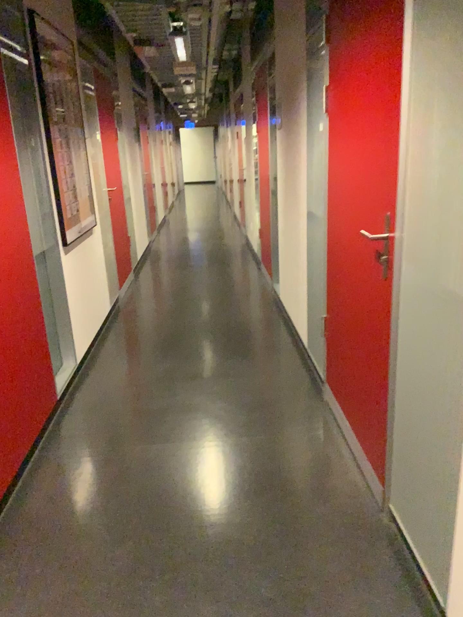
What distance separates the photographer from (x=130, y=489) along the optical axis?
7.19ft

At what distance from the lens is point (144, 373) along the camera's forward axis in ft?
10.9

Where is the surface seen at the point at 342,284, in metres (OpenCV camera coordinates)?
(0.51, -0.08, 2.35)

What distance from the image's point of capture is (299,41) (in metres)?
3.20

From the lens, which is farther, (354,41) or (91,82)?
(91,82)

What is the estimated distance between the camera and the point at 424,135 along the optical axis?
136 centimetres

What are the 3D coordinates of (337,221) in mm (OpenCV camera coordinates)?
(491, -367, 2346)

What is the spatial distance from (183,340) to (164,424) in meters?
1.25

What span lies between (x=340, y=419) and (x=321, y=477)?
0.35 meters

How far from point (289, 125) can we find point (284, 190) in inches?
20.7

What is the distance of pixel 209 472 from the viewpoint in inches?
89.4

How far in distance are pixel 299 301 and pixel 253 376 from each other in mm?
802

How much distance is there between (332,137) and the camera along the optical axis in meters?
2.32

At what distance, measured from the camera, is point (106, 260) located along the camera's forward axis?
4.49 metres

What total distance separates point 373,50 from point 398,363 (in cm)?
106

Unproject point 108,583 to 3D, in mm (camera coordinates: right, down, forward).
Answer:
(-405, 936, 1700)

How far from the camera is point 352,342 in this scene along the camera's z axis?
2230 mm

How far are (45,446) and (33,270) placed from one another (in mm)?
954

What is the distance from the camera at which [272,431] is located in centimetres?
258

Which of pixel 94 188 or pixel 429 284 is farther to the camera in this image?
pixel 94 188

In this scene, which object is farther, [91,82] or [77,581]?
[91,82]

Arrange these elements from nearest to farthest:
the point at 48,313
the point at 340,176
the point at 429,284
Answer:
1. the point at 429,284
2. the point at 340,176
3. the point at 48,313

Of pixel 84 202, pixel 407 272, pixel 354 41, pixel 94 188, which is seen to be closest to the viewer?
pixel 407 272
